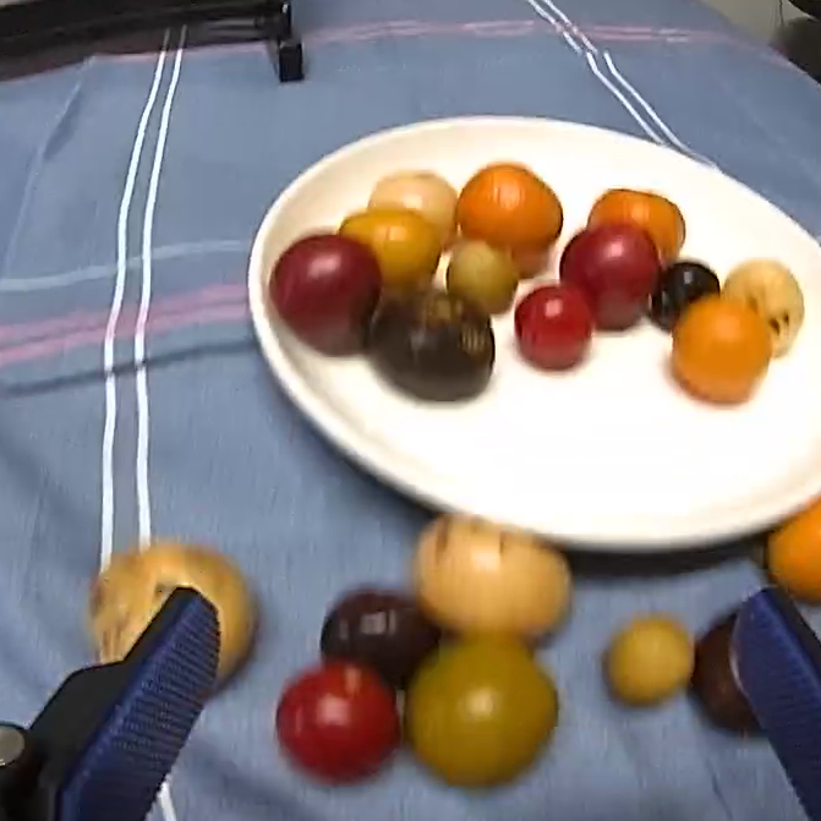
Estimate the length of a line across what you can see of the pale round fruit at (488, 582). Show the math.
Physical size ≈ 4.3 cm
Edges: (414, 560), (567, 606)
Size in pixels = √((567 - 414)² + (606 - 560)²) = 160 px
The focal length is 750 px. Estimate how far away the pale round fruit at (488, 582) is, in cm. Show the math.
Depth = focal length · physical size / size in pixels = 750 · 4.3 / 160 = 20.2 cm
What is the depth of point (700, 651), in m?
0.20
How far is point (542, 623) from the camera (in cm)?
19.2
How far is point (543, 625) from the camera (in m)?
0.19
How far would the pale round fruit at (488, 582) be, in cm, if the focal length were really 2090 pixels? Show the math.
Depth = focal length · physical size / size in pixels = 2090 · 4.3 / 160 = 56.2 cm
